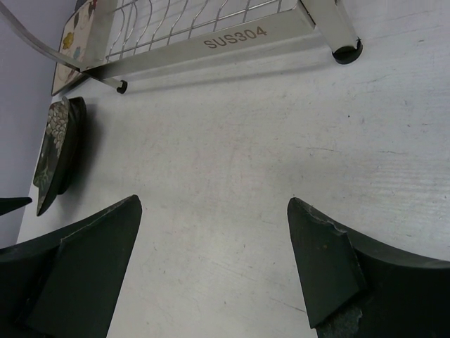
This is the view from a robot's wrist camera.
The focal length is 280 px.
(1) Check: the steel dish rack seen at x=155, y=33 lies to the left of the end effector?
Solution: Yes
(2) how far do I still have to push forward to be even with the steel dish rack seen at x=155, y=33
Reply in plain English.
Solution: The along-axis distance from the fingertips to the steel dish rack seen at x=155, y=33 works out to 0.373 metres.
